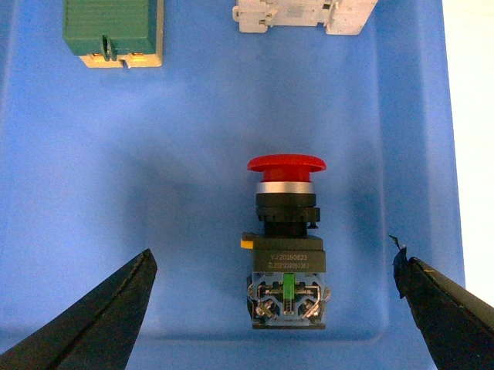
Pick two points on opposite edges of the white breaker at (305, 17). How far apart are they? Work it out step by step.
Real size ≈ 7.6 cm
Edges: (232, 17), (368, 17)
Apparent size = 368 − 232 = 136 px
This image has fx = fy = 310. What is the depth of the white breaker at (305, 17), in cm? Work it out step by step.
Distance from the camera = focal length × real size ÷ apparent size = 310 × 7.6 ÷ 136 = 17.3 cm
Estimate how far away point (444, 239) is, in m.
0.140
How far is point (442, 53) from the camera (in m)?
0.154
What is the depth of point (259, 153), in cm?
17.2
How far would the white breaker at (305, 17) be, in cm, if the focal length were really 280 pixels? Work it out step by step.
Distance from the camera = focal length × real size ÷ apparent size = 280 × 7.6 ÷ 136 = 15.6 cm
